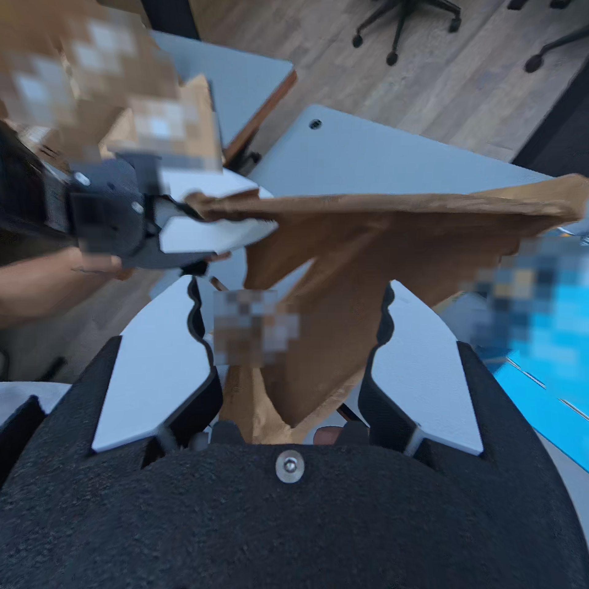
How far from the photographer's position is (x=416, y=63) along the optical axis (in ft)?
5.30

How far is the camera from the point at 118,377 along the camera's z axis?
69mm

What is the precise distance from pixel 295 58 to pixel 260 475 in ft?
9.37

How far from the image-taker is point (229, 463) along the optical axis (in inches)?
1.92

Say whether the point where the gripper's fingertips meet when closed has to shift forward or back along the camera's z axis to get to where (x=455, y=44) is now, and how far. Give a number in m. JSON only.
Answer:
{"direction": "forward", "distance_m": 1.410}

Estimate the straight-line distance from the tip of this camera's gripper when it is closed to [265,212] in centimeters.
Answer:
7.3

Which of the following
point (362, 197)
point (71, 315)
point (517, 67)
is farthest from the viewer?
point (71, 315)

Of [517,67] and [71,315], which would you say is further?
[71,315]

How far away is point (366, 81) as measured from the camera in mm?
1722

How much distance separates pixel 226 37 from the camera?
101.30 inches

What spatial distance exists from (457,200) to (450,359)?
129mm

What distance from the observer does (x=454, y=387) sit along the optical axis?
69 mm

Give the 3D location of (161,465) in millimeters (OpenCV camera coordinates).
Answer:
(-26, 33, 48)

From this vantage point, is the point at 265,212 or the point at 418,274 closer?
the point at 265,212

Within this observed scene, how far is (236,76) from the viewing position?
73.5 cm

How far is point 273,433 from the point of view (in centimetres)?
43.1

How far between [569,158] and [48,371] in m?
2.89

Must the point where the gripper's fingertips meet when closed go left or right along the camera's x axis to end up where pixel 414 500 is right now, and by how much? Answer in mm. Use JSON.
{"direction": "right", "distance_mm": 24}

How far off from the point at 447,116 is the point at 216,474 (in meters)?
1.96

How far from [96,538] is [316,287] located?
0.953 ft

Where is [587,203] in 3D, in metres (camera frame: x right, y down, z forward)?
(0.220, -0.068, 0.186)

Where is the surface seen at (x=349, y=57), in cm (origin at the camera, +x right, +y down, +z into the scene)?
(41.5, -177.4, 185.2)

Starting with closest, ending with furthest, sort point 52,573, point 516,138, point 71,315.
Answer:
point 52,573, point 516,138, point 71,315

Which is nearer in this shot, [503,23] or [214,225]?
[214,225]

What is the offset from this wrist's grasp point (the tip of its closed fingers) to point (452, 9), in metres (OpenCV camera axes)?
(0.961, -1.727, 1.362)

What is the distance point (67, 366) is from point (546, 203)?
261.8 centimetres

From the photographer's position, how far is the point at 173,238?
18.9cm
